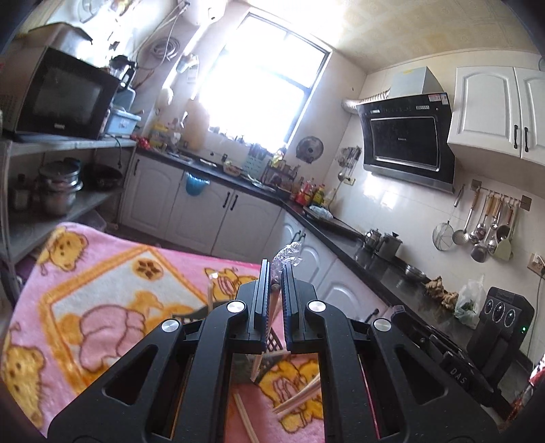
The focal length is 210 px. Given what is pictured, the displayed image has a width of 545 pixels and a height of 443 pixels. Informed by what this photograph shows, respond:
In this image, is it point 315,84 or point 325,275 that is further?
point 315,84

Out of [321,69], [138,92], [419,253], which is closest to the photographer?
[419,253]

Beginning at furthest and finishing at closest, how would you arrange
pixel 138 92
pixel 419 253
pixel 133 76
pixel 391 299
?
pixel 138 92 → pixel 419 253 → pixel 133 76 → pixel 391 299

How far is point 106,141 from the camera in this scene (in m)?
0.77

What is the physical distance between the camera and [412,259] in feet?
3.53

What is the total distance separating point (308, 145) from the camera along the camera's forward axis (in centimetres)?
214.2

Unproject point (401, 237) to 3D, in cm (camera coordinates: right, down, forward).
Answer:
(86.8, 13.6, 121.4)

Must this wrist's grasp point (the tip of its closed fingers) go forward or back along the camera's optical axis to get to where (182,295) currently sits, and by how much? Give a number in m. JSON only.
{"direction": "forward", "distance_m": 0.337}

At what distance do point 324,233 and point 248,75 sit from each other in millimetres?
1874

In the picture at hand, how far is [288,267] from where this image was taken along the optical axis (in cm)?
11.2

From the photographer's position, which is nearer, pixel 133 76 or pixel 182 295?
pixel 182 295

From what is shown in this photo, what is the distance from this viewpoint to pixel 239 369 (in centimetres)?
26.3

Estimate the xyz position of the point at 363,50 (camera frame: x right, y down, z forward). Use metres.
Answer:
(1.048, -1.901, 1.649)

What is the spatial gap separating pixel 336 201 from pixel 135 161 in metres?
1.82

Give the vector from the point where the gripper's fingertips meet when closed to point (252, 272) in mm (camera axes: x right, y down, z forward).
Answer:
(-72, 167, 620)

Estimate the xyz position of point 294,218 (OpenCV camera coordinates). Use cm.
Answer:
(15.8, 1.1, 149.8)

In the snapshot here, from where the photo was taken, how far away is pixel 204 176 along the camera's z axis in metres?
1.46

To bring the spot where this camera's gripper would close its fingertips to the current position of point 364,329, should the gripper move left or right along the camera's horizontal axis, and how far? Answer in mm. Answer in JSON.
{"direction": "right", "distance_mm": 36}

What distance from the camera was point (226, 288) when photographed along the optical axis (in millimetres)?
585

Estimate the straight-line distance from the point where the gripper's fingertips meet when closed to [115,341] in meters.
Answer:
0.36

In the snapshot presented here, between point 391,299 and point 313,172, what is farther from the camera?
point 313,172

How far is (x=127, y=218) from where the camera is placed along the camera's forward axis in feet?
4.58

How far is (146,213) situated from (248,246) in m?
0.88

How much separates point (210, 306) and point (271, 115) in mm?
2190

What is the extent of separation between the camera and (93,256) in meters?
0.40

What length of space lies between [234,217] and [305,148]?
1.11 meters

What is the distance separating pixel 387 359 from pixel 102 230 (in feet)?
4.54
